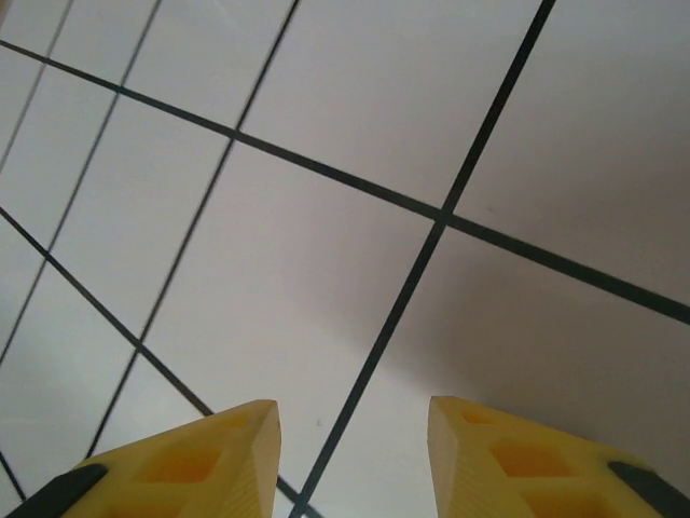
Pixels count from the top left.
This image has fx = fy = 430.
The z-distance from the camera to pixel (541, 81) is 0.121 metres.
Looking through the camera, pixel (372, 403) is about 0.128 metres away.
The photo places pixel (553, 117) at a depth of 0.118 metres.
From where the picture was taken, pixel (405, 440) is about 0.121 metres away.
distance from pixel (553, 117) to pixel (372, 403) is roughly 0.097 metres
In camera coordinates, pixel (101, 295) has a depth of 0.204 metres.
The depth at pixel (42, 342) is 0.222 metres.
